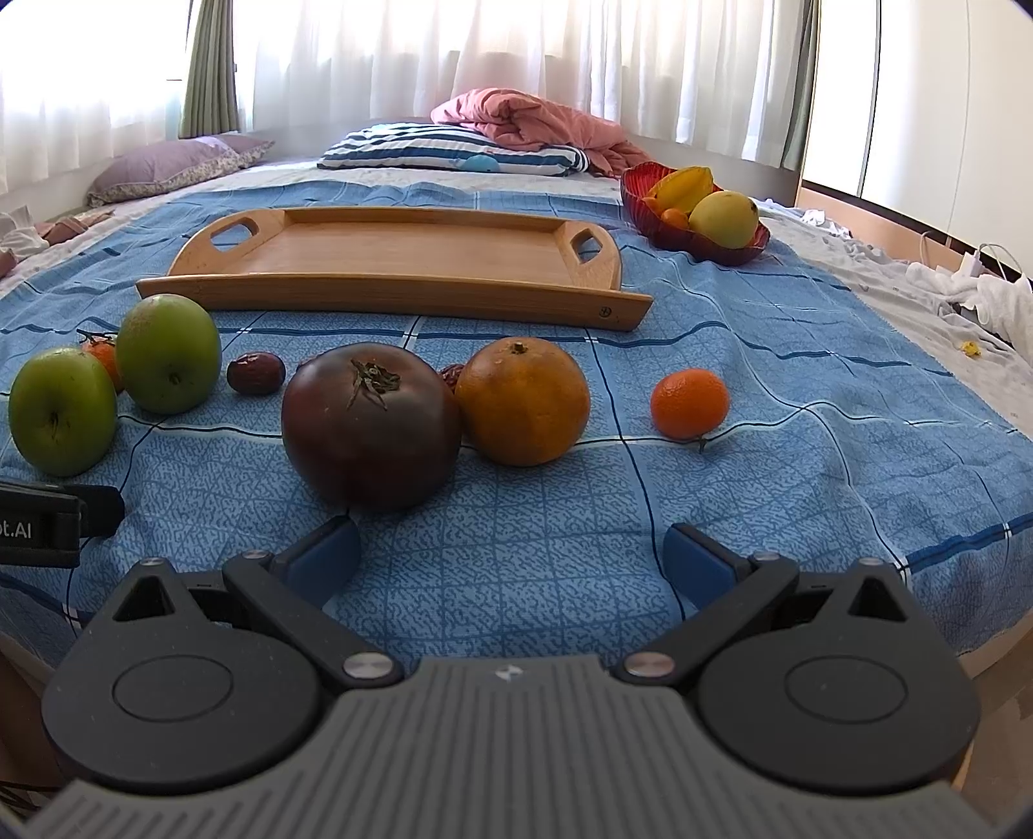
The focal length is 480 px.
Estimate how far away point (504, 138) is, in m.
1.07
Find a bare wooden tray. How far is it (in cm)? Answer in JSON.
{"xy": [401, 255], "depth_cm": 38.5}
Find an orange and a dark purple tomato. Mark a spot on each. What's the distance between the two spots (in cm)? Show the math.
Orange: pixel (523, 401), depth: about 16.4 cm
Dark purple tomato: pixel (371, 425), depth: about 14.2 cm
Offset in the image plane: about 4.7 cm
Depth offset = 16.4 - 14.2 = 2.2 cm
Straight-line distance = sqrt(offset in the image plane^2 + depth offset^2) = sqrt(4.7^2 + 2.2^2) = 5.2 cm
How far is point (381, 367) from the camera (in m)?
0.16
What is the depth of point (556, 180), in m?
1.03
